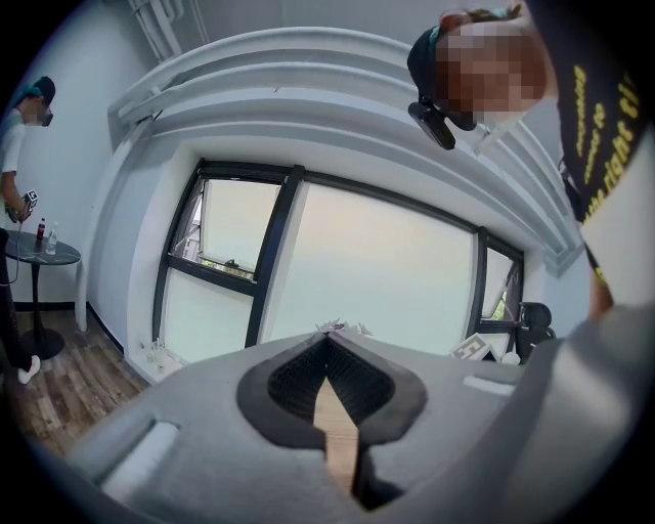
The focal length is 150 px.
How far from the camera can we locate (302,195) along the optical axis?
3.535 feet

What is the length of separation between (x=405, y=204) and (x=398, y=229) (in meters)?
0.21

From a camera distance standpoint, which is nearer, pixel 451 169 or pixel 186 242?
pixel 451 169

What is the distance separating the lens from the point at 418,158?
794 mm

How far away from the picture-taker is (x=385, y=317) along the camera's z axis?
1.00 meters

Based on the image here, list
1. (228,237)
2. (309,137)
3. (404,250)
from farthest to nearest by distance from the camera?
(228,237) > (404,250) > (309,137)

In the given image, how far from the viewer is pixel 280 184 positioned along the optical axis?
40.24 inches

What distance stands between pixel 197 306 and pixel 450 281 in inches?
78.02

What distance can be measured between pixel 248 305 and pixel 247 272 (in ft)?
1.24

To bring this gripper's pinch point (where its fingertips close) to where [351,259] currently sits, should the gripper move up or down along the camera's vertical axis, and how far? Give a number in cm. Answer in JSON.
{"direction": "up", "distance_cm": 5.9}

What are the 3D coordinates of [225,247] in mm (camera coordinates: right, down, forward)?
(-893, -115, 1206)

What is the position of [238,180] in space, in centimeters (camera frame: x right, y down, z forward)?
(-68.5, -61.4, 101.9)

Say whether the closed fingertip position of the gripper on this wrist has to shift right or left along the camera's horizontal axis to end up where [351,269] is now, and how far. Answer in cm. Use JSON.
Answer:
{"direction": "right", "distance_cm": 15.0}

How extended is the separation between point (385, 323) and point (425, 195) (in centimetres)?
96.4

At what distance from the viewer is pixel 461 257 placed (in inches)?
42.68

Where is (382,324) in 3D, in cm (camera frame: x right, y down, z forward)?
(37.6, 45.0, 99.9)

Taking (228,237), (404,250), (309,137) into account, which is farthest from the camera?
(228,237)

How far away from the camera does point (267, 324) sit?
951 mm

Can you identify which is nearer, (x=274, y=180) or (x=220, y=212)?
(x=274, y=180)

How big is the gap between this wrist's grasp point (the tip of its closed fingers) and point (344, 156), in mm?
982

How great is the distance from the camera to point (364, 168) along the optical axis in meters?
0.88

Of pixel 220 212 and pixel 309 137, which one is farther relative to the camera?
pixel 220 212

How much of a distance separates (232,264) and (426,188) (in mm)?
1631

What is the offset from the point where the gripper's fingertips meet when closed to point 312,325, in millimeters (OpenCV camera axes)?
(-111, 384, 871)

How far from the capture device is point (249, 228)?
114.9cm

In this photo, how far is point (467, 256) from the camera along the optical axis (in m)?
1.09

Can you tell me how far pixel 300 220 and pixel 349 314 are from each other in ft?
2.39
